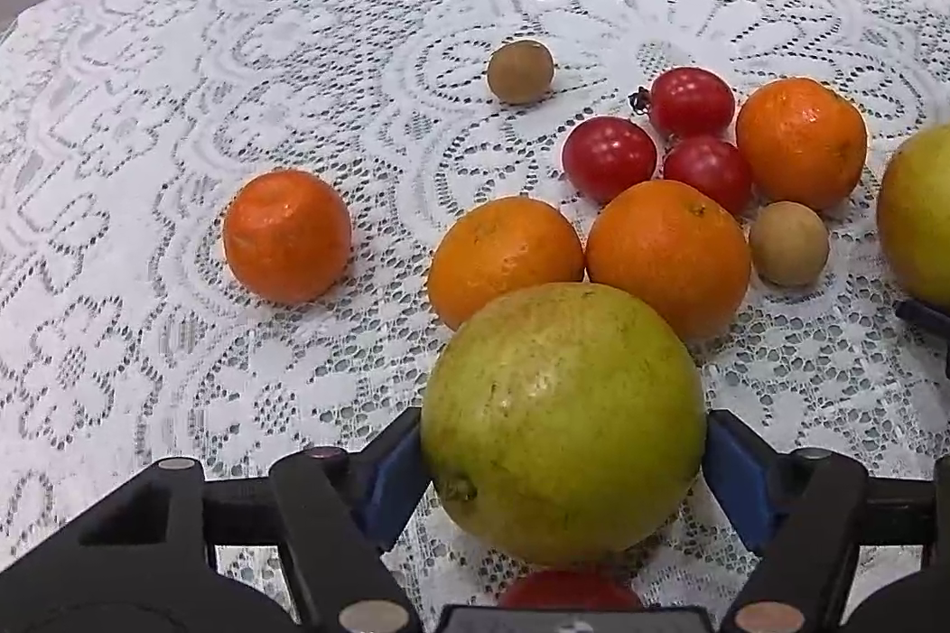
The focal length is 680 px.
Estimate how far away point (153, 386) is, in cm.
19.8
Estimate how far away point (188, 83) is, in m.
0.304
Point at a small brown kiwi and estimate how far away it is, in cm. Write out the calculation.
Position in the image: (523, 69)
Opposite edges: (488, 72), (554, 72)
Apparent size = 554 - 488 = 66 px
True size ≈ 2.6 cm
Distance = focal length * true size / apparent size = 680 * 2.6 / 66 = 26.8 cm
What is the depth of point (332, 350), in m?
0.206
